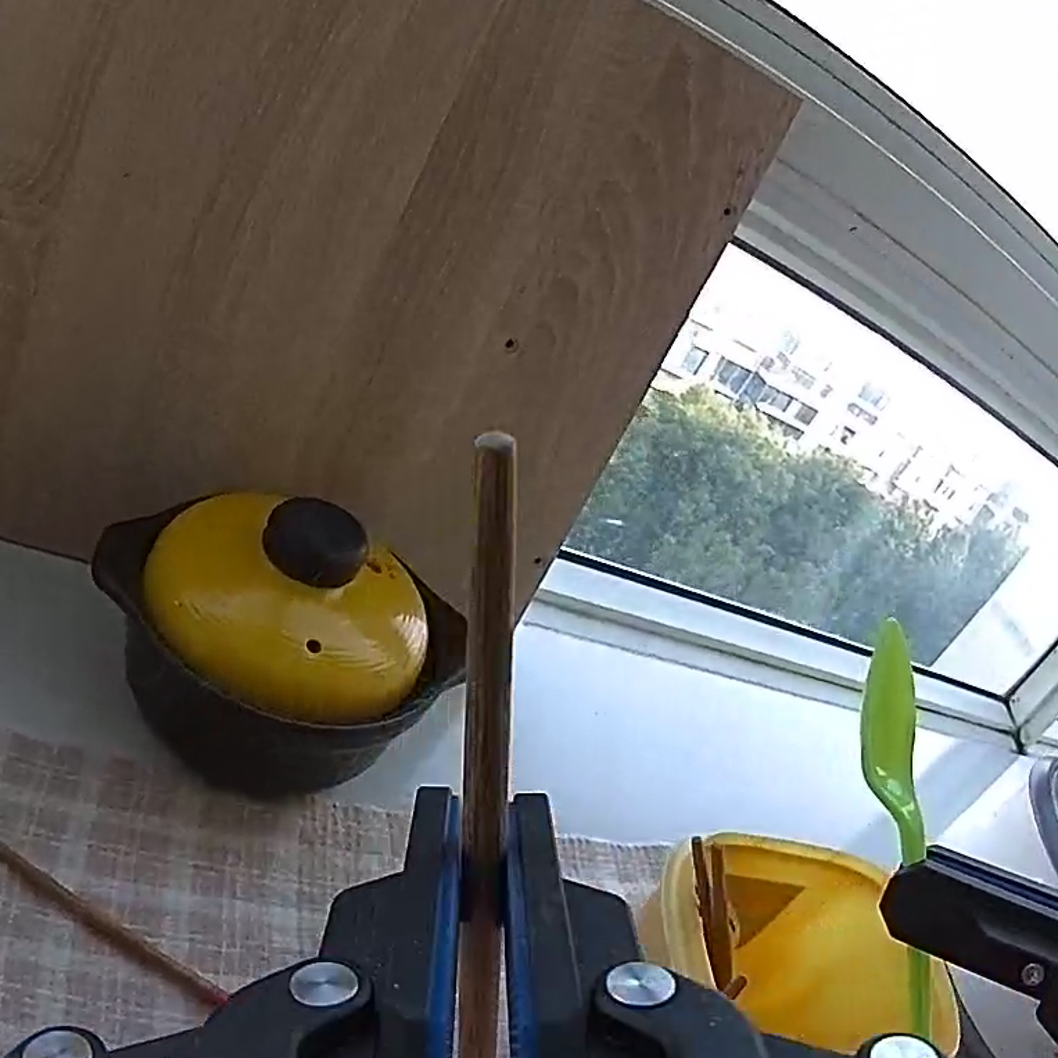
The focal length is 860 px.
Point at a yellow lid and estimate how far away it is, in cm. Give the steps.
Location: (275, 596)
Opposite edges: (154, 542), (423, 663)
Apparent size = √((423 - 154)² + (663 - 542)²) = 295 px
Actual size ≈ 14.3 cm
Depth = focal length · actual size / apparent size = 860 · 14.3 / 295 = 41.7 cm
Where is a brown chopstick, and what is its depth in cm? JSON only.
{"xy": [13, 860], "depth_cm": 31.5}
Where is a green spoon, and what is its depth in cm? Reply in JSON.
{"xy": [890, 696], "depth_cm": 16.7}
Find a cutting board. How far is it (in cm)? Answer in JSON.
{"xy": [244, 165], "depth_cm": 37.3}
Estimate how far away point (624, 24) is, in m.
0.360
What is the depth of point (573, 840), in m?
0.485
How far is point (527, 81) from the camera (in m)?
0.372
